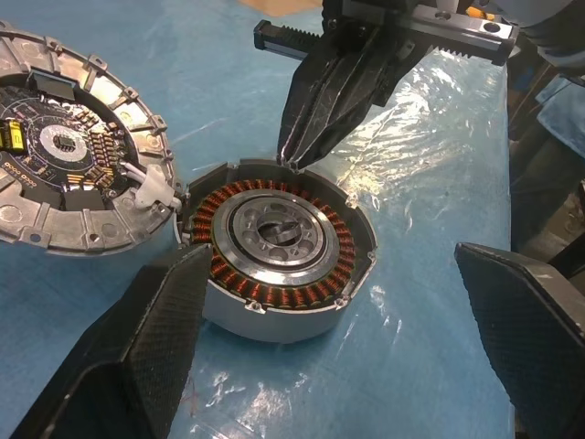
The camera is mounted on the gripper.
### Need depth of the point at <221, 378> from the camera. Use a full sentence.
The point at <221, 378> sits 138 mm from the camera.

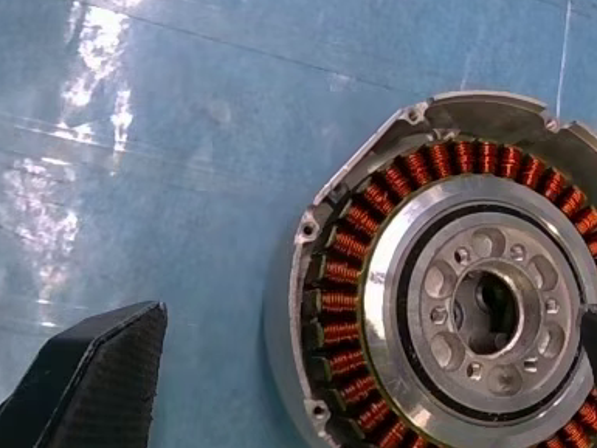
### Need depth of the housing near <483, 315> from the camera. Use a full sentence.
The housing near <483, 315> sits 136 mm from the camera.

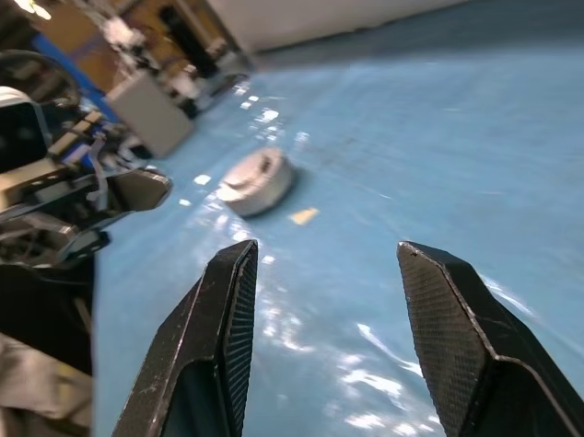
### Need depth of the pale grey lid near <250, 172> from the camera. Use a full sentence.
The pale grey lid near <250, 172> sits 416 mm from the camera.

